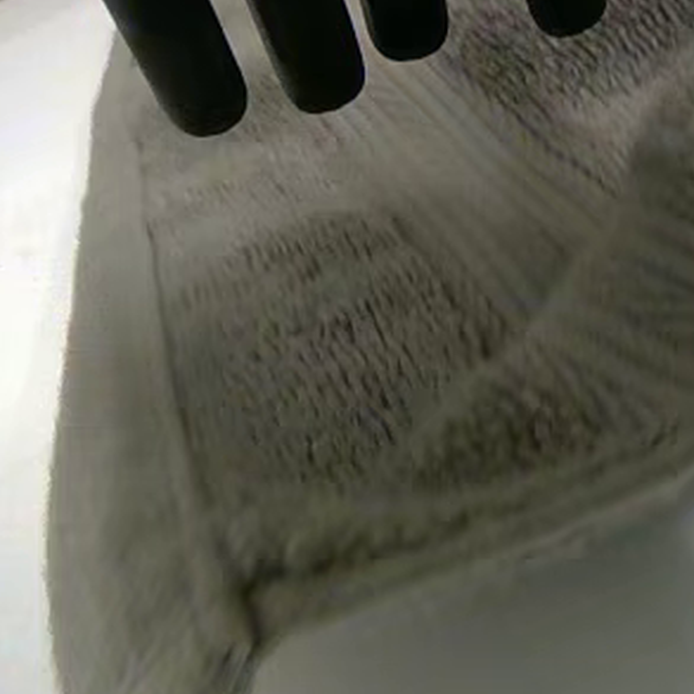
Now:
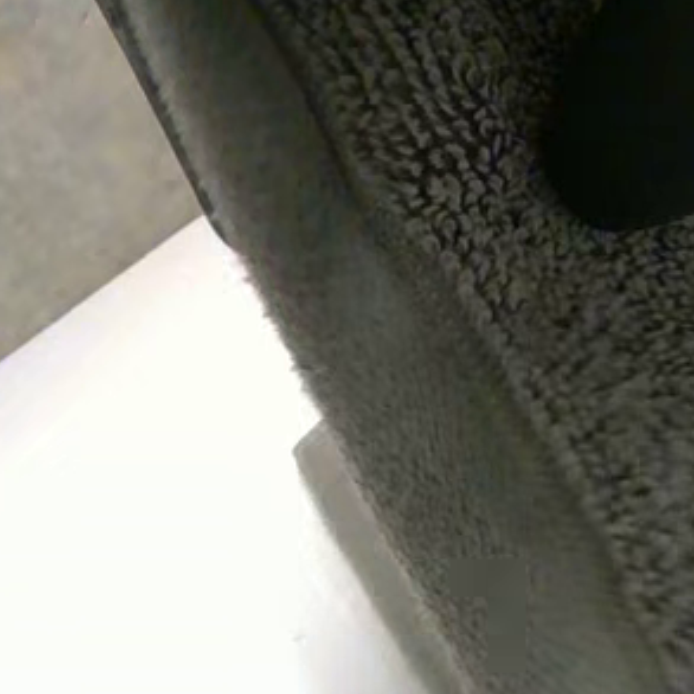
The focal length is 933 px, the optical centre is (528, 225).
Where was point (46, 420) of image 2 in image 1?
out of view
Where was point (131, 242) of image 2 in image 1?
out of view
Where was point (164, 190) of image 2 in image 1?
out of view
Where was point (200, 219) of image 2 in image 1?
out of view
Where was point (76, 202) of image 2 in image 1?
out of view
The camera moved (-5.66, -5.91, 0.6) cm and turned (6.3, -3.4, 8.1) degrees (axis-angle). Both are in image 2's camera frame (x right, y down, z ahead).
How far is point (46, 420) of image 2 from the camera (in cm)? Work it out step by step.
In image 1: out of view, so can't triangulate
Estimated depth ≈ 50.1 cm
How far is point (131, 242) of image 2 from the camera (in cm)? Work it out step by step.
In image 1: out of view, so can't triangulate
Estimated depth ≈ 63.6 cm
